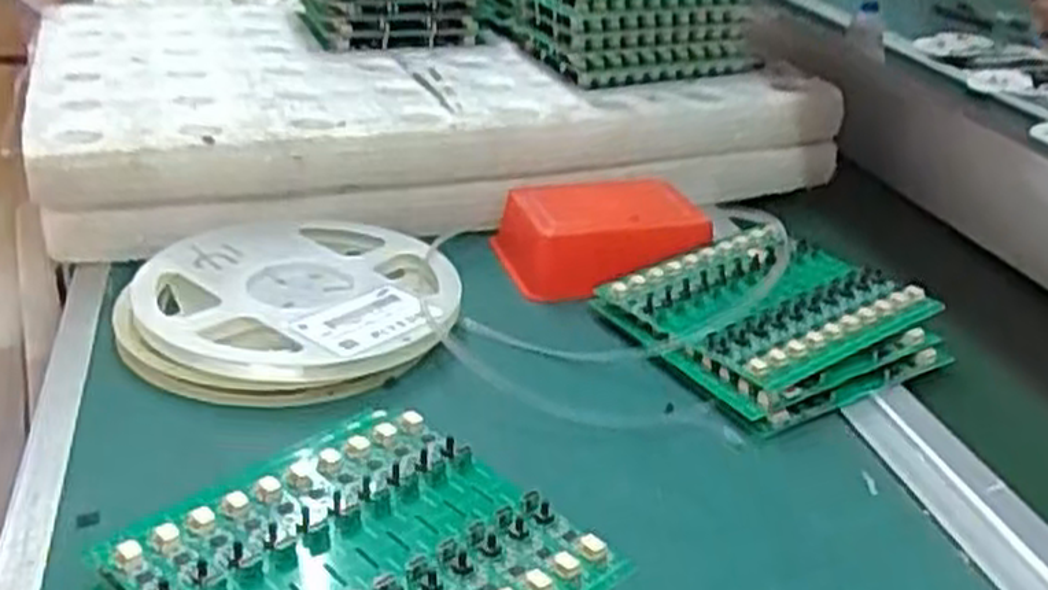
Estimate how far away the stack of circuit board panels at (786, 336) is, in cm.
58.1
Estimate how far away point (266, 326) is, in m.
0.571
